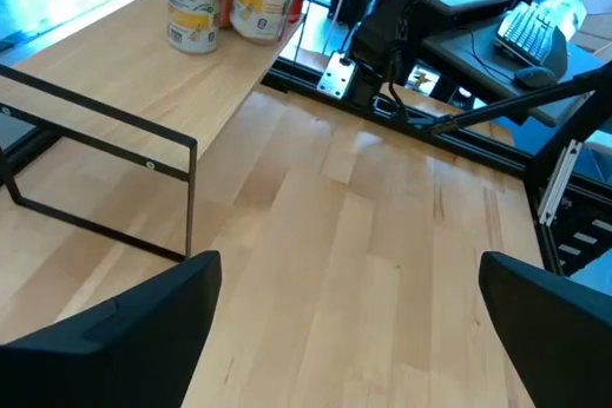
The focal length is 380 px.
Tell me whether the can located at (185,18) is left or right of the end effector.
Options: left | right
left

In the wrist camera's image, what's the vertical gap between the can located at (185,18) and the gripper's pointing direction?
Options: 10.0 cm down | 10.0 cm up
10.0 cm up

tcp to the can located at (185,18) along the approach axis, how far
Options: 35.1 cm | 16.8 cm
35.1 cm

